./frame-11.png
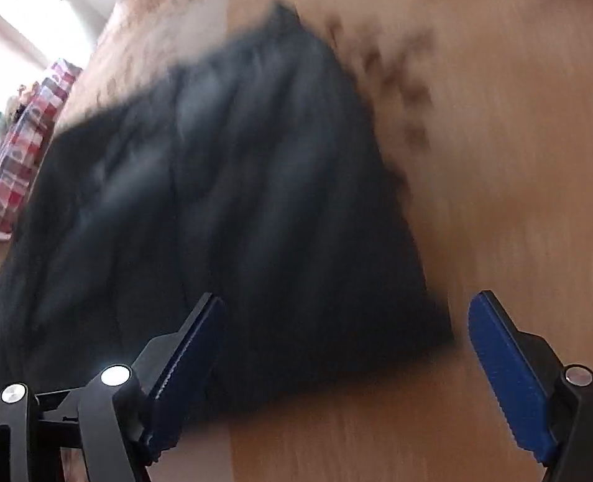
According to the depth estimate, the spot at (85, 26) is 107 inches from the camera.
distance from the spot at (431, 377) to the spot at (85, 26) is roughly 150 inches
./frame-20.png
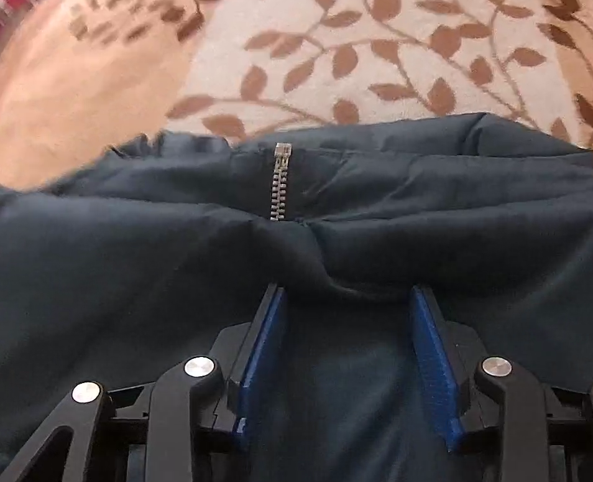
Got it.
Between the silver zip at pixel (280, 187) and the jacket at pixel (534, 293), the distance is 4 inches.
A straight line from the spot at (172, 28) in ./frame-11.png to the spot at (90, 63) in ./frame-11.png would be 24 inches long.
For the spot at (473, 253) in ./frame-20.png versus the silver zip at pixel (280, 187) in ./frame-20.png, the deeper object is the silver zip at pixel (280, 187) in ./frame-20.png.
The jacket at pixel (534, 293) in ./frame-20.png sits 4 inches from the camera.
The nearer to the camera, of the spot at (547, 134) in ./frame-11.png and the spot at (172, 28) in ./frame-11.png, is the spot at (547, 134) in ./frame-11.png.
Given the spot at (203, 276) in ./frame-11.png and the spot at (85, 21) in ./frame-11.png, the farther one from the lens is the spot at (85, 21) in ./frame-11.png.
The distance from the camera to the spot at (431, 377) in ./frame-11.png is 7 inches.
